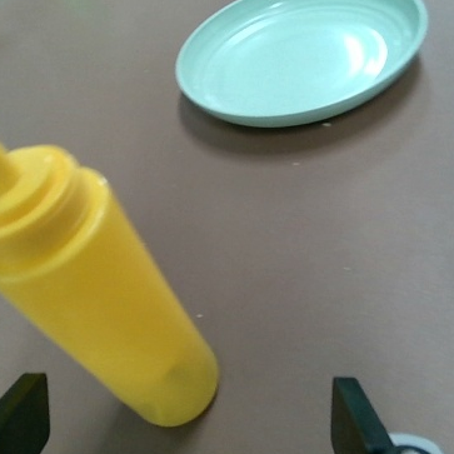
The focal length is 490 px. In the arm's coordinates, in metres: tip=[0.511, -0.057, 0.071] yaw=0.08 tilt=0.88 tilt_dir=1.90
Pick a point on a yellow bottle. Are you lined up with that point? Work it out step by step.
Yellow bottle: pixel (46, 230)
Going straight down, the gripper lands at: (251, 449)
Offset right in the picture ≈ -0.019 m
Offset up in the picture ≈ 0.021 m
Picture right, in the arm's axes = (cos(yaw), sin(yaw)) = (cos(0.08), sin(0.08)) = (0.997, 0.080)
Picture up, in the arm's axes = (-sin(yaw), cos(yaw)) = (-0.080, 0.997)
Move = offset right * picture right + offset up * picture up = -0.019 * (0.997, 0.080) + 0.021 * (-0.080, 0.997) = (-0.021, 0.019) m
New position = tip + move = (0.511, -0.057) + (-0.021, 0.019) = (0.490, -0.038) m
Length of the move = sqrt((-0.021)^2 + 0.019^2) = 0.028 m
Lined up (within 0.02 m)? 0.028 >= 0.02, so no
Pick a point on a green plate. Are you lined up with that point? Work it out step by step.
Green plate: pixel (300, 51)
Going straight down, the gripper lands at: (251, 449)
Offset right in the picture ≈ 0.061 m
Offset up in the picture ≈ 0.305 m
Picture right, in the arm's axes = (cos(yaw), sin(yaw)) = (cos(0.08), sin(0.08)) = (0.997, 0.080)
Picture up, in the arm's axes = (-sin(yaw), cos(yaw)) = (-0.080, 0.997)
Move = offset right * picture right + offset up * picture up = 0.061 * (0.997, 0.080) + 0.305 * (-0.080, 0.997) = (0.036, 0.309) m
New position = tip + move = (0.511, -0.057) + (0.036, 0.309) = (0.547, 0.252) m
Length of the move = sqrt(0.036^2 + 0.309^2) = 0.311 m
Lined up (within 0.02 m)? 0.311 >= 0.02, so no
